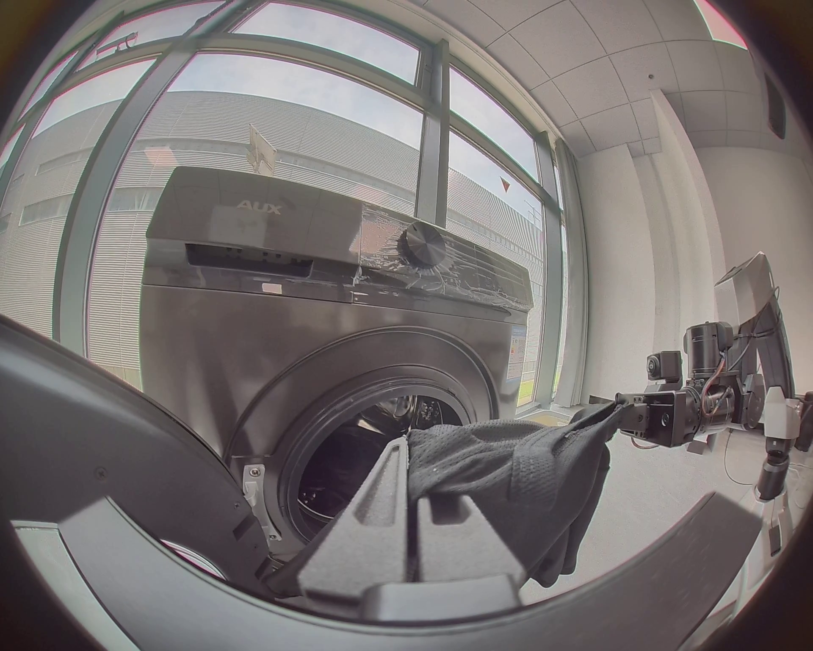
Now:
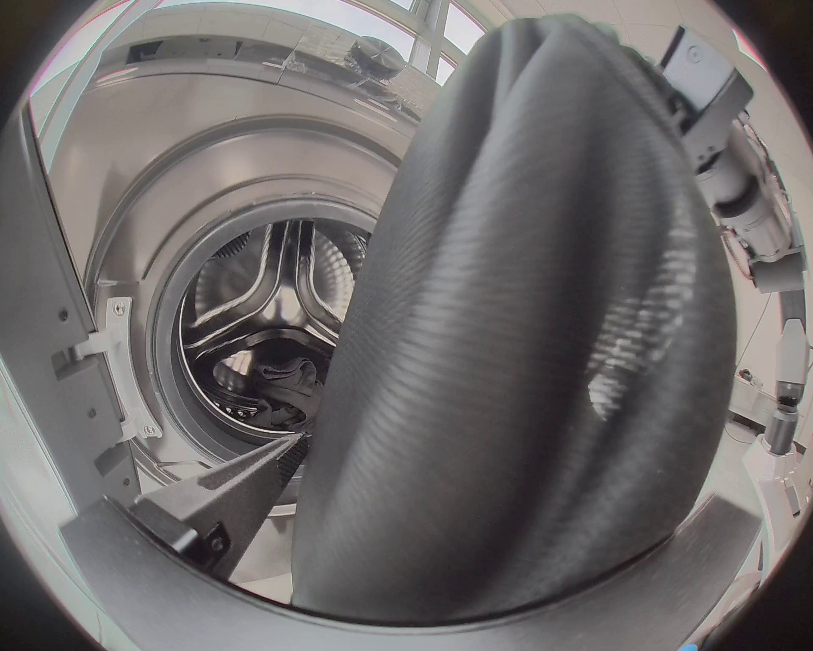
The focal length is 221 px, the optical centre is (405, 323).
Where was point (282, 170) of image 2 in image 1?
[364, 370]
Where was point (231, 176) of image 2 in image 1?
[329, 383]
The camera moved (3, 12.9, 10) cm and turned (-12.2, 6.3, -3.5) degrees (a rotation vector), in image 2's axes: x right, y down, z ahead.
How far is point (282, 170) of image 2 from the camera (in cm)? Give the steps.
Same point in image 1: (364, 370)
Lens distortion: too large to triangulate
Depth by eye ≈ 15.1 cm
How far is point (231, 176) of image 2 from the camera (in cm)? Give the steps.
Same point in image 1: (329, 383)
Lens distortion: too large to triangulate
Depth by eye ≈ 12.8 cm
